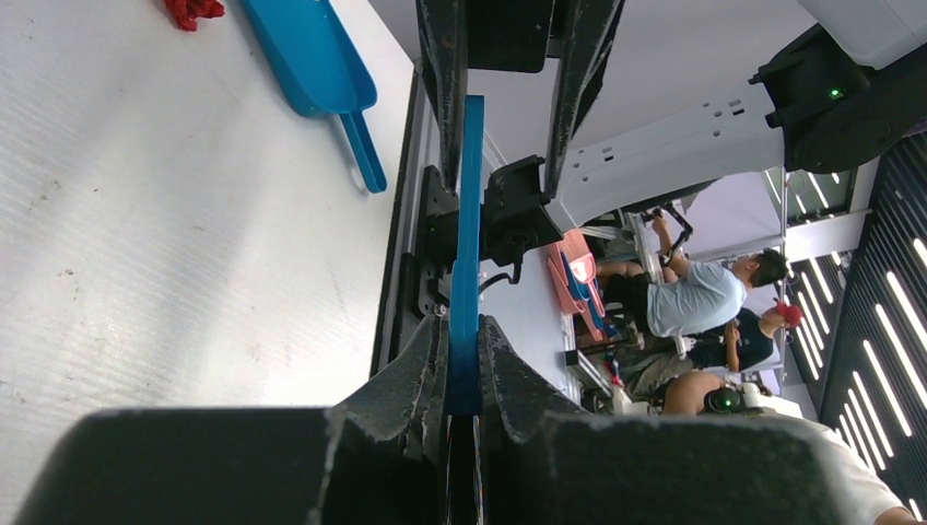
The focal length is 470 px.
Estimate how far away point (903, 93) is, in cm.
31.4
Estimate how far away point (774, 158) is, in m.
0.371
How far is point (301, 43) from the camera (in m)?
0.396
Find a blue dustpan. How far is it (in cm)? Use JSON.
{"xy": [317, 65], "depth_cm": 40.8}
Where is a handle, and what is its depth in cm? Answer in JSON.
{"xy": [352, 119], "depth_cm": 40.5}
